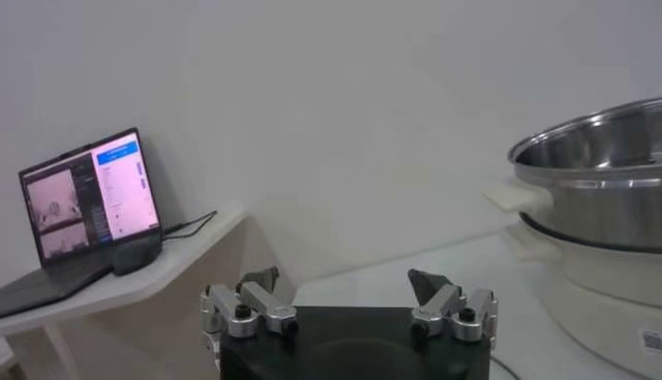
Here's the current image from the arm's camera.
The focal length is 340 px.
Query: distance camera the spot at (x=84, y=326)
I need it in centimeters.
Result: 92.7 centimeters.
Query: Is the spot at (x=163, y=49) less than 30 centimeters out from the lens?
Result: No.
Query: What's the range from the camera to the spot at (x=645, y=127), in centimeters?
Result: 44.2 centimeters.
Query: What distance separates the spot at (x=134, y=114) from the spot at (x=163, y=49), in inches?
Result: 6.4 inches.
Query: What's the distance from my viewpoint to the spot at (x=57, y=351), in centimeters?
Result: 92.8 centimeters.
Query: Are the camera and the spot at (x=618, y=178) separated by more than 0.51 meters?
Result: No.
